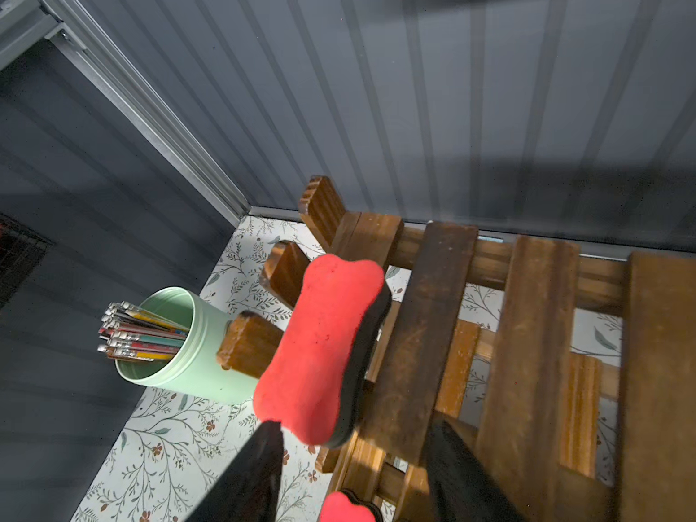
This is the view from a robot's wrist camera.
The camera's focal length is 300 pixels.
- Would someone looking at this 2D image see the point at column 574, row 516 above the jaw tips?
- No.
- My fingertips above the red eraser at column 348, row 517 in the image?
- Yes.
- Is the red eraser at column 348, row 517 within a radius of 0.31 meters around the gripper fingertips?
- Yes.
